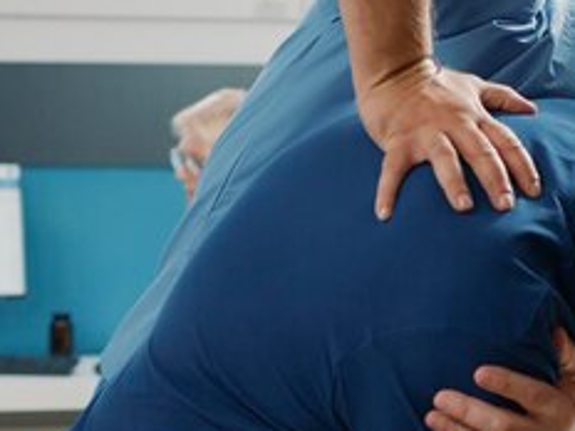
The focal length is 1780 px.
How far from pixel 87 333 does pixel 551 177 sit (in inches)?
131

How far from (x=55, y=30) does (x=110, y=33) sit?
0.13 m

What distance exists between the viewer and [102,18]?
4.49m

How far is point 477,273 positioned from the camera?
1.20 meters

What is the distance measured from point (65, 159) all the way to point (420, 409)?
3.34m

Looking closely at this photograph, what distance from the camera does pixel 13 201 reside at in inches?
172

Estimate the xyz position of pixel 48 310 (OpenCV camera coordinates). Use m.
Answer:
(-0.60, 0.24, 4.52)

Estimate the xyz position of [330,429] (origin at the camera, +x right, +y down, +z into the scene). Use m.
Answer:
(0.03, 0.16, 1.32)

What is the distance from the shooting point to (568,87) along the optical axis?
1.60 meters

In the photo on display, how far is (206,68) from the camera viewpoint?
14.7 ft

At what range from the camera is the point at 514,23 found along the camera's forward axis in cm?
160

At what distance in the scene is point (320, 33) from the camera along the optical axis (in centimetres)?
162

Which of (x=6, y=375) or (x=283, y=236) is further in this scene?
(x=6, y=375)

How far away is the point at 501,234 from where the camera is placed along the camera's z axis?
1216mm

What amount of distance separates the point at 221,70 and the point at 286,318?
3245 millimetres

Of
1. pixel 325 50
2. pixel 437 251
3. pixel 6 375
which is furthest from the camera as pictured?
pixel 6 375

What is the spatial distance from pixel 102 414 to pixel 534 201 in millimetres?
425

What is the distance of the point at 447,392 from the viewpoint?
121cm

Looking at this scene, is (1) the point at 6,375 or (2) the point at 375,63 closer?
(2) the point at 375,63

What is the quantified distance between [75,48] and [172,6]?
264mm

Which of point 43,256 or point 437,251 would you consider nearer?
point 437,251

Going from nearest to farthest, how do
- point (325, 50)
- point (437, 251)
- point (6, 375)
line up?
1. point (437, 251)
2. point (325, 50)
3. point (6, 375)

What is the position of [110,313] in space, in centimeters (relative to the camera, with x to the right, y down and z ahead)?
(-45, 25, 453)
